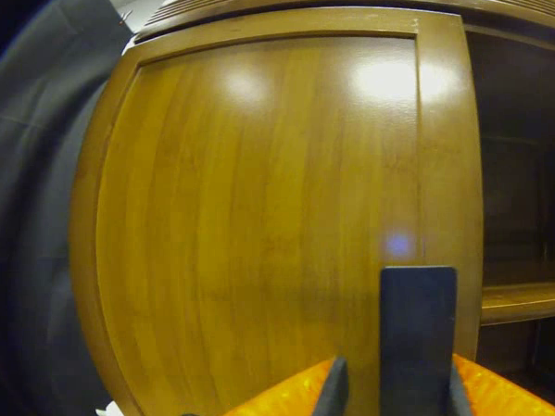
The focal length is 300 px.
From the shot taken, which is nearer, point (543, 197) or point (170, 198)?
point (170, 198)

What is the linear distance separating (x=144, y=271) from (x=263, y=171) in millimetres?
105

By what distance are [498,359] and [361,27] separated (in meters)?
0.646

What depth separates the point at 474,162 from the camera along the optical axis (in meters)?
0.129

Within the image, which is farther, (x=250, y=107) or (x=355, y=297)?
(x=250, y=107)

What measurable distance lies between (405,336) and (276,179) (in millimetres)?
107

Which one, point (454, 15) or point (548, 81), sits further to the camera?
point (548, 81)

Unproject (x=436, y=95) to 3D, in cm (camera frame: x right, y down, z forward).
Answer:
(8.4, -7.5, 13.9)

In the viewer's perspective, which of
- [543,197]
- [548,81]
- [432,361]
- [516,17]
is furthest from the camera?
[543,197]

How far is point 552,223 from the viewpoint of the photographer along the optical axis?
346 mm

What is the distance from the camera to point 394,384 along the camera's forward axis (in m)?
0.096

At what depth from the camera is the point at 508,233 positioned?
404 millimetres

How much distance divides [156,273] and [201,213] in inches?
2.10

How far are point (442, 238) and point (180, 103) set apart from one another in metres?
0.187

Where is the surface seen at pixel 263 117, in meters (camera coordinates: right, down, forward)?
(-0.011, -0.058, 0.165)

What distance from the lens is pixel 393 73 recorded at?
0.487 ft

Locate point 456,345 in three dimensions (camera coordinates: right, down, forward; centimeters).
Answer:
(8.7, 8.3, 11.8)

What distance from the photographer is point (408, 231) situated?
13.6cm

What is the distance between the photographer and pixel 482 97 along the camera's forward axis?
10.26 inches

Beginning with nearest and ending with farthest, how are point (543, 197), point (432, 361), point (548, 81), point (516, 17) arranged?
point (432, 361) → point (516, 17) → point (548, 81) → point (543, 197)

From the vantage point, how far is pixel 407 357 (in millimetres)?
97

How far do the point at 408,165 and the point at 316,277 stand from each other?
8.1 centimetres

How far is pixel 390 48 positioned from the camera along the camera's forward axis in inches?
5.93
